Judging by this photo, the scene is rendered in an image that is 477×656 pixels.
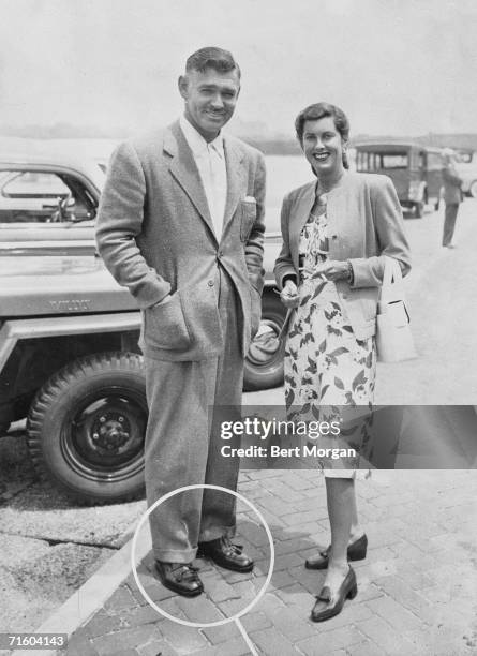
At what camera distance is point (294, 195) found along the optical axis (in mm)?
2391

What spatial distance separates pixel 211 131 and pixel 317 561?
1473 mm

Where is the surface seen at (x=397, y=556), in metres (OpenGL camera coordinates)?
(0.55, -0.80, -2.48)

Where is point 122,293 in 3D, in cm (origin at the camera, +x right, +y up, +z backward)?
(-47, 14, -290)

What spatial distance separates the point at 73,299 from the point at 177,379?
0.77m

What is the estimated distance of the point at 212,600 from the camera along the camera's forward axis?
7.42 ft

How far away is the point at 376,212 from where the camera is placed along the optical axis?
224cm

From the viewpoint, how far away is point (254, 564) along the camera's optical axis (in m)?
2.47

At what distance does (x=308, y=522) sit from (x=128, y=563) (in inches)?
28.0

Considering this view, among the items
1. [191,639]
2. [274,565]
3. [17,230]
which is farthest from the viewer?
[17,230]

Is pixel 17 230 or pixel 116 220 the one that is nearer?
pixel 116 220

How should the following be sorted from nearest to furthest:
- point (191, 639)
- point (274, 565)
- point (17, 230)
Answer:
point (191, 639), point (274, 565), point (17, 230)

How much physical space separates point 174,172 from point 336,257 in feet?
1.86

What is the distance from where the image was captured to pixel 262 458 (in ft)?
8.96

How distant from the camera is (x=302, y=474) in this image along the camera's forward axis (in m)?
3.17

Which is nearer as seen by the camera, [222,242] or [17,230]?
[222,242]

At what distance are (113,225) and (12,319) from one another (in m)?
0.85

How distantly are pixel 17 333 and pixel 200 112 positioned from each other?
1146 mm

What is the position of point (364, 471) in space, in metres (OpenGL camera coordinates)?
(0.42, -0.48, -2.36)

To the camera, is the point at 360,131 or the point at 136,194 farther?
the point at 360,131

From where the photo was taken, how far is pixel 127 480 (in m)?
3.04

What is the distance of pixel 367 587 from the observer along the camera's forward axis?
2.31m

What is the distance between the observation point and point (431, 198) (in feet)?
12.8
